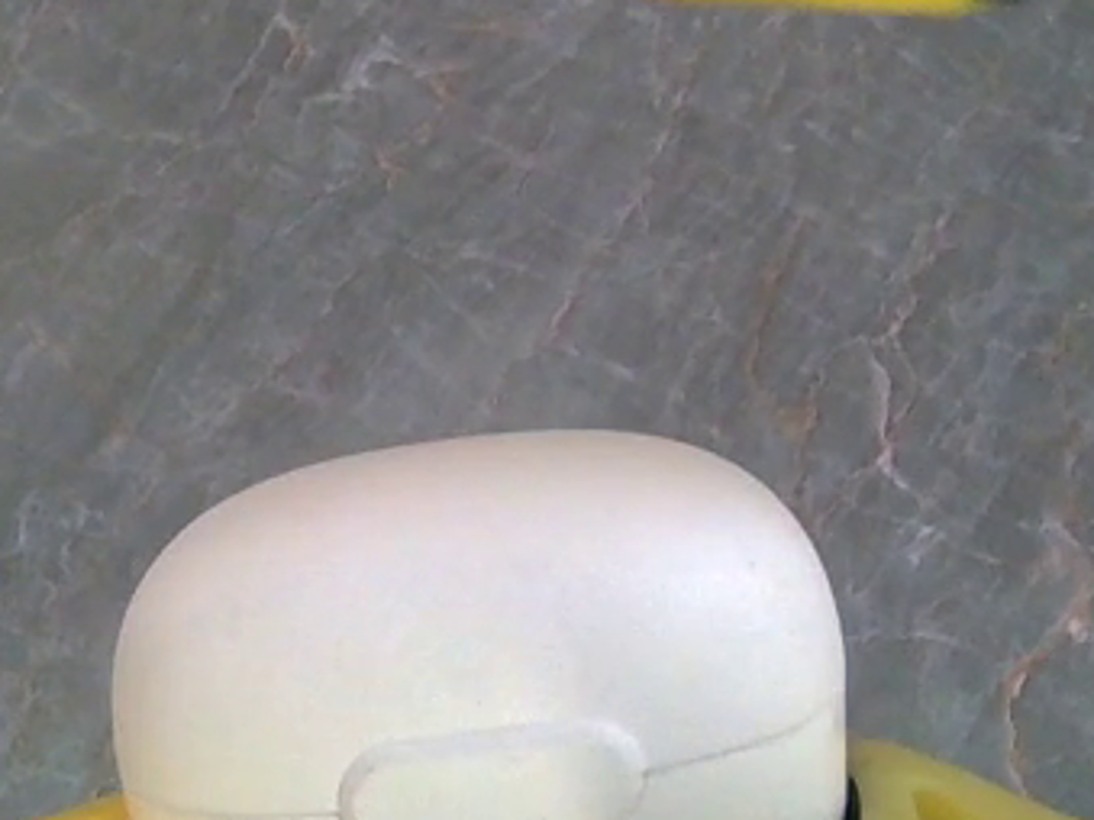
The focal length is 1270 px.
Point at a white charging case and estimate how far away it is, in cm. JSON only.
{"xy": [485, 763], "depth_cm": 6.8}
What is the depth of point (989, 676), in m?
0.330
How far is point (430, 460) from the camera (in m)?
0.077
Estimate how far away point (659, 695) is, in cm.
6.9
